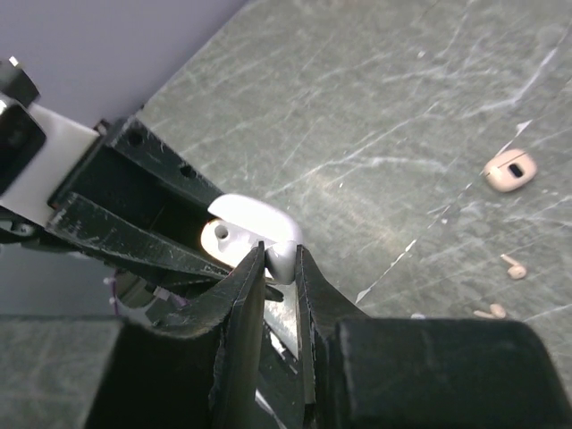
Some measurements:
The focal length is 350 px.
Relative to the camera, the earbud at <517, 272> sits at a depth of 40cm.
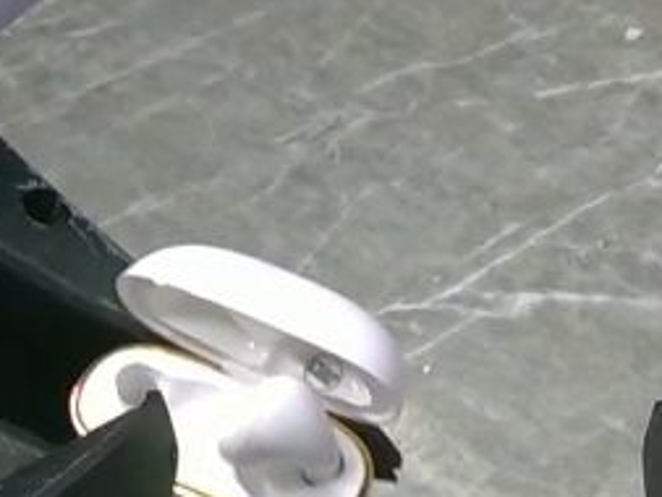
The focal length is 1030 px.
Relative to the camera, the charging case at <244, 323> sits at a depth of 17cm.
